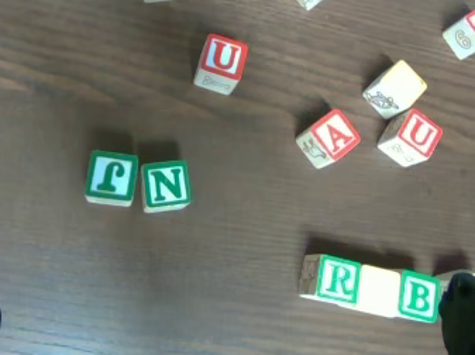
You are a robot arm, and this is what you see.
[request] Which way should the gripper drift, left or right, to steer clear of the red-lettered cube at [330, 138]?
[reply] Left
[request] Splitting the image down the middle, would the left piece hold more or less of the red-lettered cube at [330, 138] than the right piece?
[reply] Less
